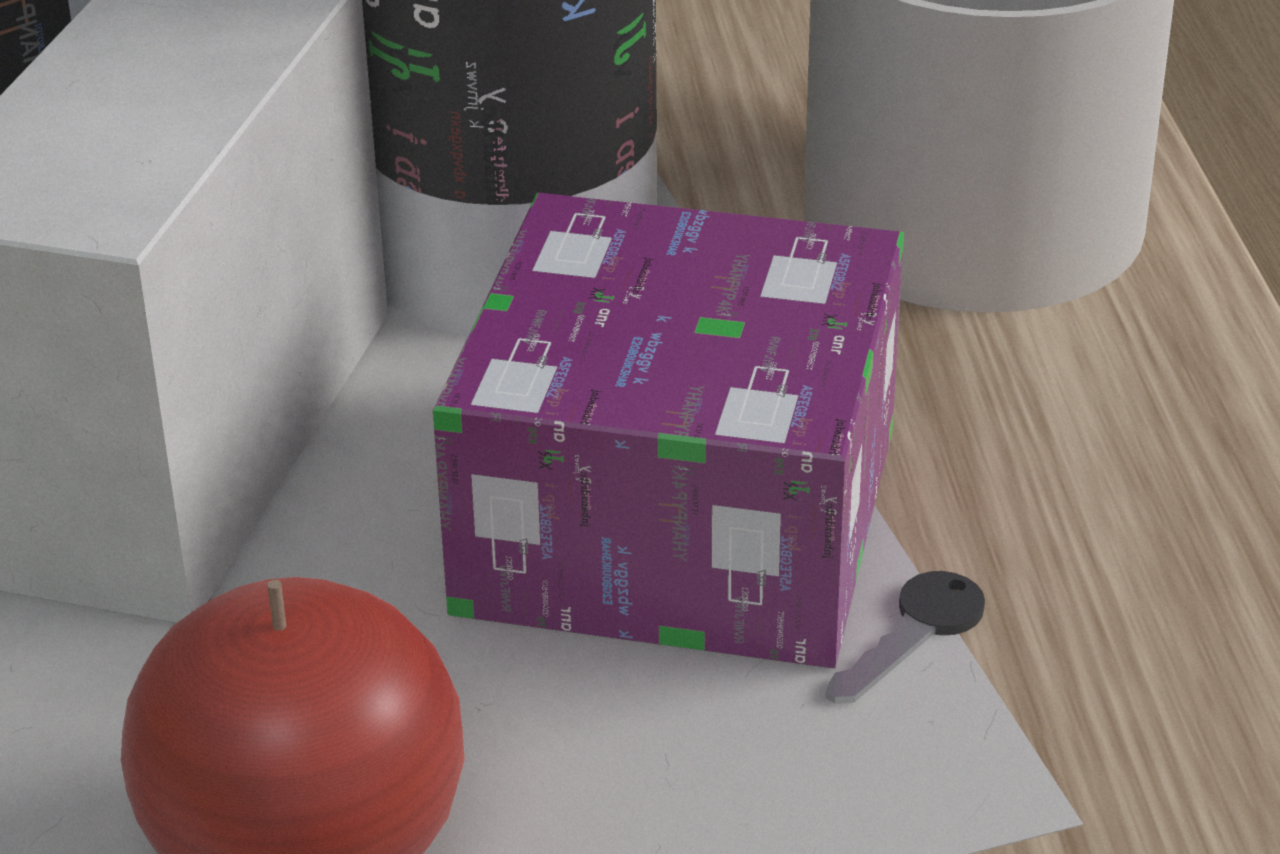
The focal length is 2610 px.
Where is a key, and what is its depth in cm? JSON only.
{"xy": [919, 622], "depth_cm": 56.9}
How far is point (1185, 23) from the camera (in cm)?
258.2
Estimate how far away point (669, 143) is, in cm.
74.0
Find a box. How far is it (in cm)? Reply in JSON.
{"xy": [671, 428], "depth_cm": 53.5}
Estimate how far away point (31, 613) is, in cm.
57.9
